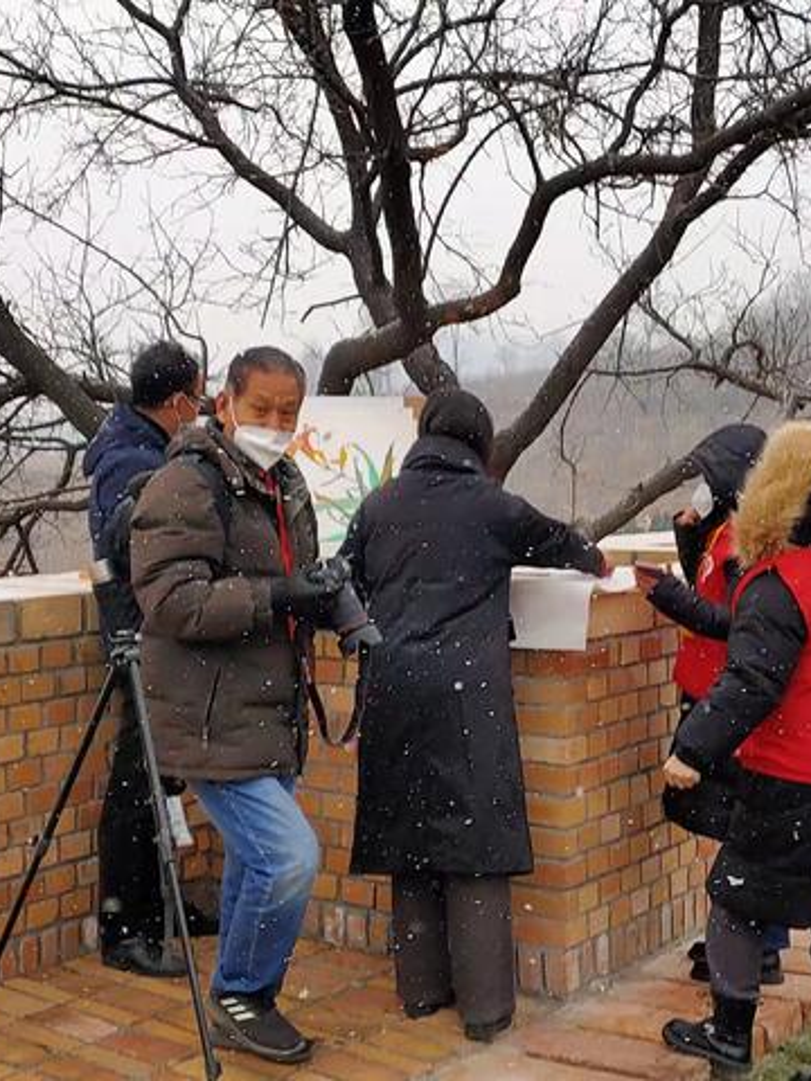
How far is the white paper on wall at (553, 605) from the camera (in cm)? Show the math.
Edge pixels: (509, 609), (590, 609)
Physical size ≈ 22.9 cm
Size in the image = 590 − 509 = 81 px
Focal length ≈ 1470 px
Depth = focal length × physical size / size in the image = 1470 × 22.9 / 81 = 415.6 cm
